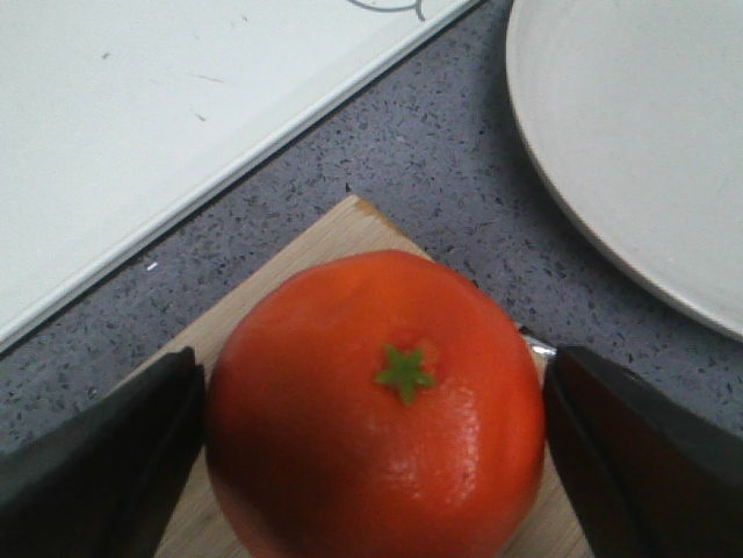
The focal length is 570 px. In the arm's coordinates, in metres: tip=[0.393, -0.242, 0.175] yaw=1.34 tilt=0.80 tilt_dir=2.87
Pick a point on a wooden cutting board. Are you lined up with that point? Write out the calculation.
Wooden cutting board: pixel (352, 229)
Where the gripper would land if lowered vertically: (370, 418)
Offset right in the image ≈ -0.005 m
Offset up in the image ≈ 0.059 m
Image right, in the arm's axes = (cos(yaw), sin(yaw)) = (cos(1.34), sin(1.34)) = (0.229, 0.973)
Image up, in the arm's axes = (-sin(yaw), cos(yaw)) = (-0.973, 0.229)
Move = offset right * image right + offset up * image up = -0.005 * (0.229, 0.973) + 0.059 * (-0.973, 0.229) = (-0.059, 0.009) m
New position = tip + move = (0.393, -0.242) + (-0.059, 0.009) = (0.334, -0.233) m
Distance to move = sqrt((-0.059)^2 + 0.009^2) = 0.060 m
Lined up (within 0.02 m)? 0.060 >= 0.02, so no
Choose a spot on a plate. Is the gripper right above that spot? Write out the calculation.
Plate: pixel (625, 87)
Where the gripper would land if lowered vertically: (370, 418)
Offset right in the image ≈ 0.095 m
Offset up in the image ≈ 0.130 m
Image right, in the arm's axes = (cos(yaw), sin(yaw)) = (cos(1.34), sin(1.34)) = (0.229, 0.973)
Image up, in the arm's axes = (-sin(yaw), cos(yaw)) = (-0.973, 0.229)
Move = offset right * image right + offset up * image up = 0.095 * (0.229, 0.973) + 0.130 * (-0.973, 0.229) = (-0.105, 0.122) m
New position = tip + move = (0.393, -0.242) + (-0.105, 0.122) = (0.288, -0.120) m
Distance to move = sqrt((-0.105)^2 + 0.122^2) = 0.161 m
Lined up (within 0.02 m)? 0.161 >= 0.02, so no
